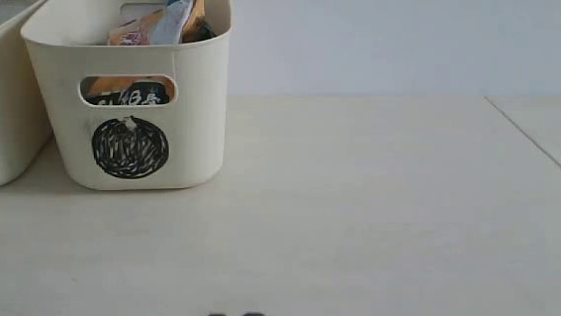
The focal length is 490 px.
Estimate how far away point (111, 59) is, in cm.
38.3
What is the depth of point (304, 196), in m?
0.472
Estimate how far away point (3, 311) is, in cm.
35.0
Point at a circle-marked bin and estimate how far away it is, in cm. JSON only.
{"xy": [166, 146], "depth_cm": 44.2}
